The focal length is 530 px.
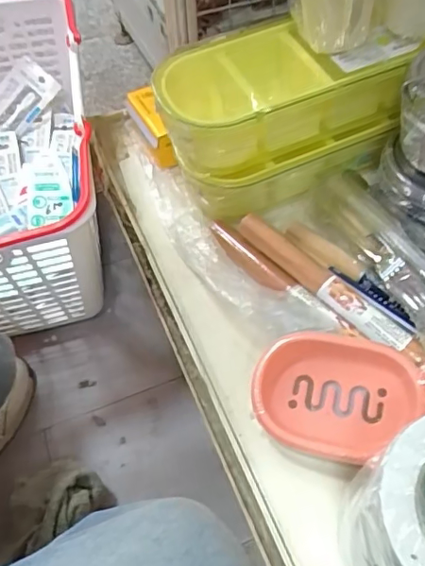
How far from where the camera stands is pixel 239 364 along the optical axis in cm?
50.3

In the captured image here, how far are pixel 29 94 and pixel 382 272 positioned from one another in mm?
576

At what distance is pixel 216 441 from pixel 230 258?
0.180 m

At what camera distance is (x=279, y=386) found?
1.566 ft

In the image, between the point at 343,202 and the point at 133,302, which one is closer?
the point at 343,202

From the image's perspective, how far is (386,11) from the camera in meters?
0.498

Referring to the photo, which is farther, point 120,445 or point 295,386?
point 120,445

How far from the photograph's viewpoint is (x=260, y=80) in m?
0.552

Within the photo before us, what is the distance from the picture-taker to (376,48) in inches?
19.90

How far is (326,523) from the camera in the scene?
0.426 m

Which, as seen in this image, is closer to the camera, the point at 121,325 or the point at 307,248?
the point at 307,248

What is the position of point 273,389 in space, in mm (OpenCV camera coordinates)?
(55, 96, 477)

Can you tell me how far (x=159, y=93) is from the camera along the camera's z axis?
1.636ft

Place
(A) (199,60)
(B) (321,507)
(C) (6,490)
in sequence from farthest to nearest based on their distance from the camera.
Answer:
(C) (6,490), (A) (199,60), (B) (321,507)

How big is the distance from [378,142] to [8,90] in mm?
533

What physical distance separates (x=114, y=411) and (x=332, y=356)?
0.297 metres

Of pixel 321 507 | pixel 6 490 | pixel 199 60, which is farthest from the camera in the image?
pixel 6 490

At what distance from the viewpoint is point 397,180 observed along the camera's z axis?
0.541m

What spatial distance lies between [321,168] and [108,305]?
1.147 ft

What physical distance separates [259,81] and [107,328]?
360 mm

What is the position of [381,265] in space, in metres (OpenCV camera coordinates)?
(0.161, -0.016, 0.504)

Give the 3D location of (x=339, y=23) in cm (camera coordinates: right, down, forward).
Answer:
(10.9, -22.1, 45.4)

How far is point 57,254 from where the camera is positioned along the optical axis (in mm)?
543
